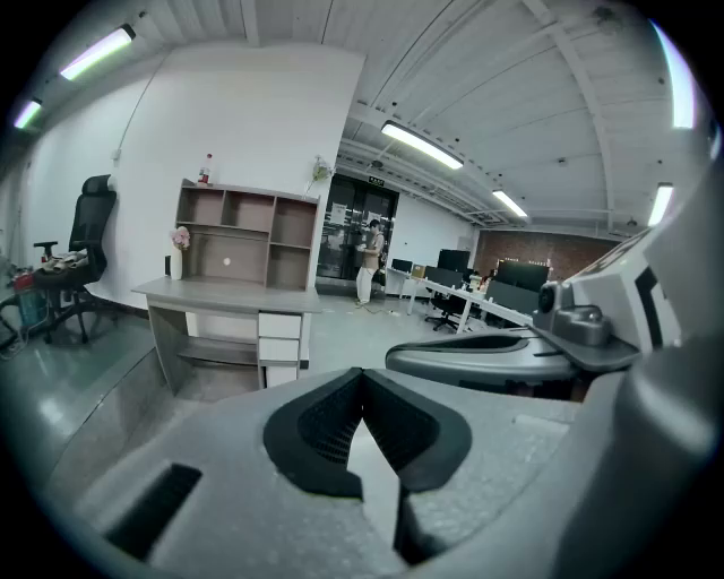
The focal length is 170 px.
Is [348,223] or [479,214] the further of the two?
[479,214]

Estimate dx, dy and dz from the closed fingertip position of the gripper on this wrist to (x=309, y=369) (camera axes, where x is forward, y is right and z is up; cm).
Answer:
(125.9, -48.0, -68.5)

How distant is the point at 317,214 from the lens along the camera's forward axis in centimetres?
97.0

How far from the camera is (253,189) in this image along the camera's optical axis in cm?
80.8

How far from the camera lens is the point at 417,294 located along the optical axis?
4.611 m

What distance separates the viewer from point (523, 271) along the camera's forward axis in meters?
1.509

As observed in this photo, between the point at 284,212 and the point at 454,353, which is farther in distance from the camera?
the point at 284,212

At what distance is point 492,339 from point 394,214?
172.62 inches

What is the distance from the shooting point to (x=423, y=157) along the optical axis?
8.212 ft

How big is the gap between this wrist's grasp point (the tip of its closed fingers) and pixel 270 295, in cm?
89.0

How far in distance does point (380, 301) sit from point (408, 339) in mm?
1738

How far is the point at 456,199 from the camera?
150.32 inches

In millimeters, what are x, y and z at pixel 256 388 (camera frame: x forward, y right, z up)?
(989, -761, -737)

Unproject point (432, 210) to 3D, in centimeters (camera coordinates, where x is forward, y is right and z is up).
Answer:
(432.8, 190.9, 204.8)

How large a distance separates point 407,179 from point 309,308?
12.849 ft

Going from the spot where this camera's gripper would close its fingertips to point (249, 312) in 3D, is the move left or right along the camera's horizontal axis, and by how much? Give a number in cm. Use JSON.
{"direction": "left", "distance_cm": 53.3}

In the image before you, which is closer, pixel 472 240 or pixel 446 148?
pixel 446 148

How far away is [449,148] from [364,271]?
99.74 inches

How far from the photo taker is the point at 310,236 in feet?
3.611

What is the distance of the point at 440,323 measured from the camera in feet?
9.297

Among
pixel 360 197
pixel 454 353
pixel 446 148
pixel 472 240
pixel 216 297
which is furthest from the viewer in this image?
pixel 472 240

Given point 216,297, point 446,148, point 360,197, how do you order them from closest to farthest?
point 216,297 → point 446,148 → point 360,197

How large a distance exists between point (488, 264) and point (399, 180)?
144.37 inches

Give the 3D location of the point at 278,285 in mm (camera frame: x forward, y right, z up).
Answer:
(1049, -552, -4)

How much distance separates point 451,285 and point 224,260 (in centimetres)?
271.7

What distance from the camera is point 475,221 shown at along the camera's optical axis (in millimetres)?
4507

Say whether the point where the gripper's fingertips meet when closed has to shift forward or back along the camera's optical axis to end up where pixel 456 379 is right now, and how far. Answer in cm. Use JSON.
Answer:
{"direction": "back", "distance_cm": 3.7}
